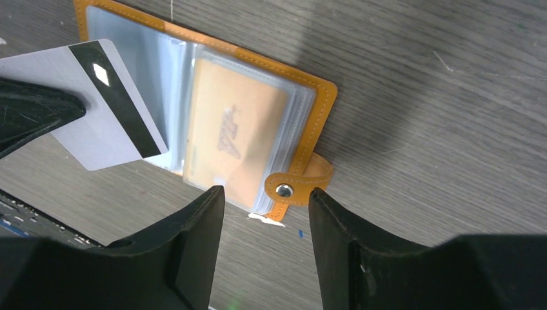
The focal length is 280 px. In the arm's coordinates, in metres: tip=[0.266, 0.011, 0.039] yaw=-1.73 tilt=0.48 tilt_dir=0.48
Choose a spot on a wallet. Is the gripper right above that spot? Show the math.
Wallet: at (238, 106)
Spot straight below the gripper: (269, 183)
Offset right in the picture ≈ -0.021 m
Offset up in the picture ≈ 0.039 m
Picture right, in the arm's axes = (cos(yaw), sin(yaw)) = (cos(-1.73), sin(-1.73)) = (-0.159, -0.987)
Picture up, in the arm's axes = (-sin(yaw), cos(yaw)) = (0.987, -0.159)
Move = offset right × picture right + offset up × picture up = -0.021 × (-0.159, -0.987) + 0.039 × (0.987, -0.159) = (0.042, 0.015) m
New position = tip + move = (0.266, 0.011) + (0.042, 0.015) = (0.308, 0.026) m
Distance to move = √(0.042² + 0.015²) = 0.045 m
Lined up (within 0.02 m)? 0.045 ≥ 0.02, so no
